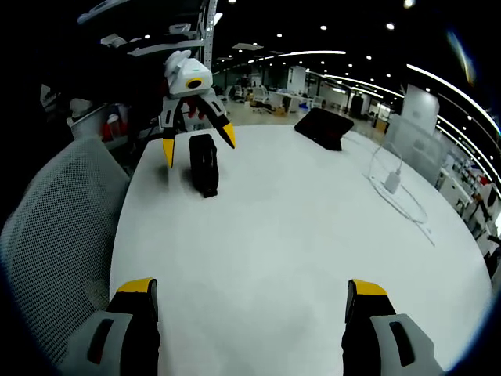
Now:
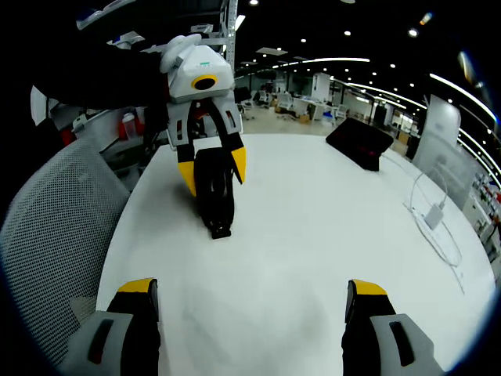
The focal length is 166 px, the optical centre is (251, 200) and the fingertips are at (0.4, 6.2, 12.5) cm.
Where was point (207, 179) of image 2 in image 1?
[200, 154]
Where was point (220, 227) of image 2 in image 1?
[209, 188]
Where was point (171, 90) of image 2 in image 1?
[171, 89]
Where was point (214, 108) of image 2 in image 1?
[202, 100]
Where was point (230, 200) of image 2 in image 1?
[216, 169]
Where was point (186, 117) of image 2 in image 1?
[174, 109]
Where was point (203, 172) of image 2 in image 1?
[196, 149]
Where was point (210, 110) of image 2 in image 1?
[197, 103]
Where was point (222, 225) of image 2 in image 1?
[211, 187]
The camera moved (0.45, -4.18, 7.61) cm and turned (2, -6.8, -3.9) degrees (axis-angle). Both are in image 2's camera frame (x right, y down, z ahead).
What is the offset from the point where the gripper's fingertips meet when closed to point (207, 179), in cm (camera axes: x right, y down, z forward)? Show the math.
Match in image 1: (200, 154)
Lens distortion: too large to triangulate
Depth by eye ≈ 18.3 cm
Right of the camera ≈ -5.0 cm
Down from the camera ≈ -2.3 cm
Offset = (right, down, depth) − fingertips = (-5.0, -2.3, 18.3) − (0.4, 6.2, 12.5) = (-5.4, -8.5, 5.8) cm
Would closing now pinch that exact spot? no
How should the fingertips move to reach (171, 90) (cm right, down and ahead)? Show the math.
Match in image 1: (171, 89)
Lens distortion: too large to triangulate
Depth by eye ≈ 13.7 cm
Right of the camera ≈ -8.7 cm
Down from the camera ≈ -12.0 cm
Offset = (right, down, depth) − fingertips = (-8.7, -12.0, 13.7) − (0.4, 6.2, 12.5) = (-9.1, -18.2, 1.2) cm
Would closing now pinch that exact spot? no
